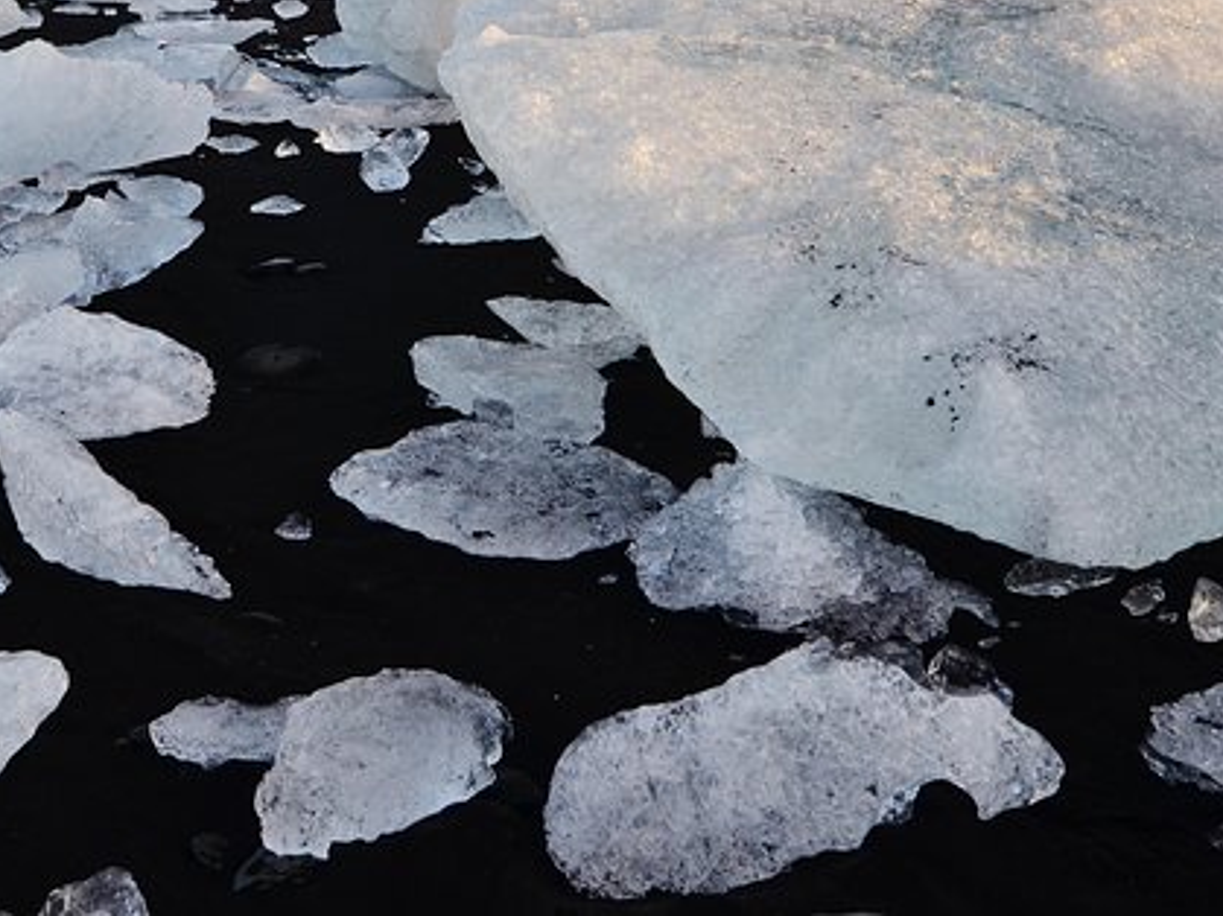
[request] Nearer to camera: the small ice shard at (777, 771), or the ice chunk at (953, 226)?
[A] the small ice shard [B] the ice chunk
[reply] A
[request] What's your best estimate of how long the small ice shard at (777, 771) is?
[A] 0.85 metres [B] 0.41 metres [C] 0.20 metres
[reply] B
